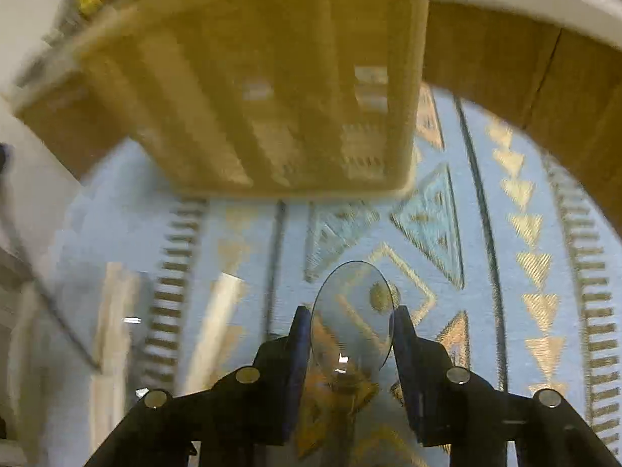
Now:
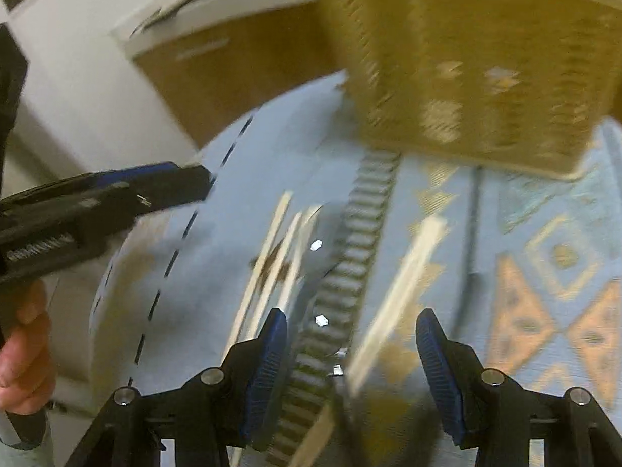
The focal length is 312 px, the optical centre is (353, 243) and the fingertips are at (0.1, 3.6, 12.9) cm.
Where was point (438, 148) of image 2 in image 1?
[239, 190]
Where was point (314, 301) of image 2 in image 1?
[139, 373]
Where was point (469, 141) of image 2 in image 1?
[265, 178]
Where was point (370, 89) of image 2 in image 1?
[157, 144]
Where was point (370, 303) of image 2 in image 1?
[181, 372]
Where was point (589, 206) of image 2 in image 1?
[428, 224]
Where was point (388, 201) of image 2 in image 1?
[192, 261]
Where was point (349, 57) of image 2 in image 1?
[128, 118]
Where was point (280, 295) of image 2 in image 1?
[115, 369]
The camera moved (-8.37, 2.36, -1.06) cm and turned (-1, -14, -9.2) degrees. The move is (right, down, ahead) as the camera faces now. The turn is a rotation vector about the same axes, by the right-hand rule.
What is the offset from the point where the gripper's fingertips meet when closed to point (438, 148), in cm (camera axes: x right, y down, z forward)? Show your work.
In image 1: (239, 190)
Lens distortion: too large to triangulate
Depth by eye ≈ 22.2 cm
Right of the camera ≈ 6.4 cm
Down from the camera ≈ -7.2 cm
Offset = (right, down, depth) - fingertips = (6.4, -7.2, 22.2) - (0.1, 3.6, 12.9) = (6.3, -10.8, 9.3) cm
Between the fingers? no
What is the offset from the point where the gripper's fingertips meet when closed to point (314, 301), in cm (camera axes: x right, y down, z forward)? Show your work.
In image 1: (139, 373)
Lens distortion: too large to triangulate
Depth by eye ≈ 19.4 cm
Right of the camera = (x - centre x) * depth / focal length = (314 - 353) * 19.4 / 312 = -2.4 cm
Down from the camera = (y - centre y) * depth / focal length = (301 - 243) * 19.4 / 312 = 3.6 cm
Offset = (right, down, depth) - fingertips = (-2.4, 3.6, 19.4) - (0.1, 3.6, 12.9) = (-2.5, 0.0, 6.5) cm
Between the fingers? no
